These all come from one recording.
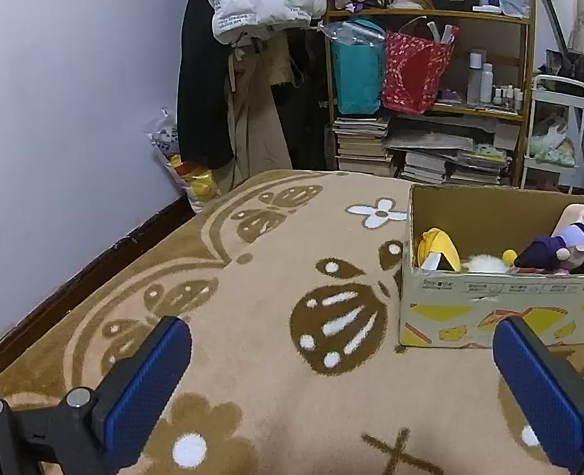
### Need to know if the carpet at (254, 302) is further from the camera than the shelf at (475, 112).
No.

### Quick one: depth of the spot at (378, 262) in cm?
Approximately 44.9 centimetres.

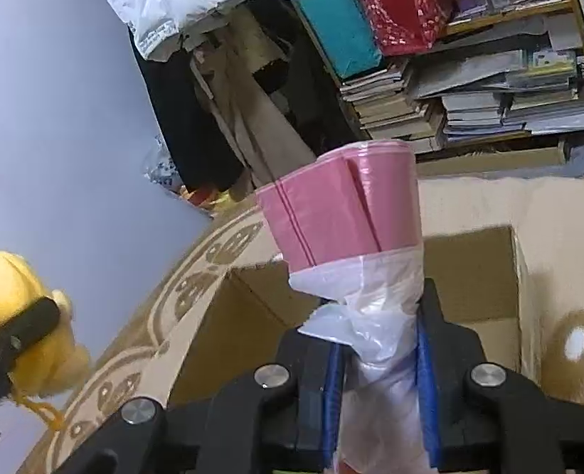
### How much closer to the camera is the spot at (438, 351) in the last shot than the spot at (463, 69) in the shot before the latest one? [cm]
96.0 centimetres.

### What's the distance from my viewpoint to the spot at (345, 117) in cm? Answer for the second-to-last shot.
Approximately 120.1 centimetres.

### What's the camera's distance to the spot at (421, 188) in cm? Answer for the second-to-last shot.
Approximately 38.3 centimetres.

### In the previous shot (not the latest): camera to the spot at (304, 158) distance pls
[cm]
Approximately 138.6 centimetres.

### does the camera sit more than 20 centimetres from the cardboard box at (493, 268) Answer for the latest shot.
Yes.

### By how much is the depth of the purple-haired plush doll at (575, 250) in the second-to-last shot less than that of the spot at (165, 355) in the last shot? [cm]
30.3 centimetres.

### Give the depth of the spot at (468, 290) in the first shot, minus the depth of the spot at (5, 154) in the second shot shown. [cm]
-84.5 centimetres.

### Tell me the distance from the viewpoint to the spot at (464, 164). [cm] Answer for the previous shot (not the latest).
Approximately 113.2 centimetres.

